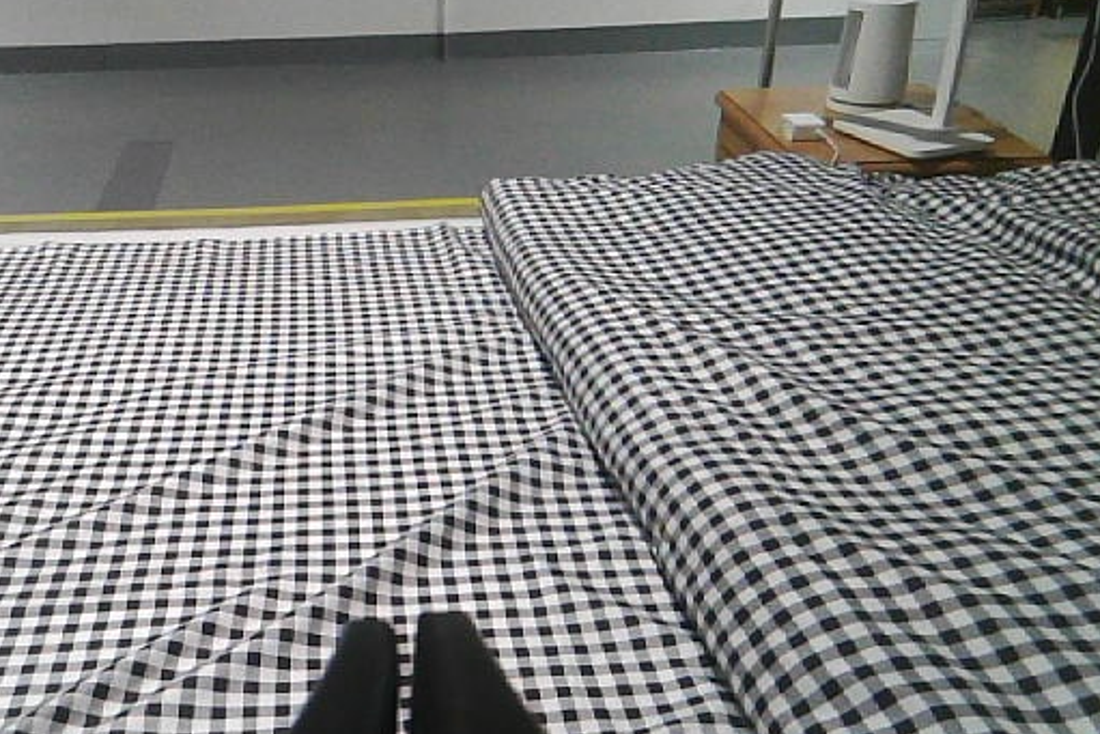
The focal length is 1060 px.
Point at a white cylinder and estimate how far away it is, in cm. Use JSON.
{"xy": [877, 29], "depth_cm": 182.6}
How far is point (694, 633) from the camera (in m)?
0.751
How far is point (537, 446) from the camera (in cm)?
96.0
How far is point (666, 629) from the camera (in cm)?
75.9
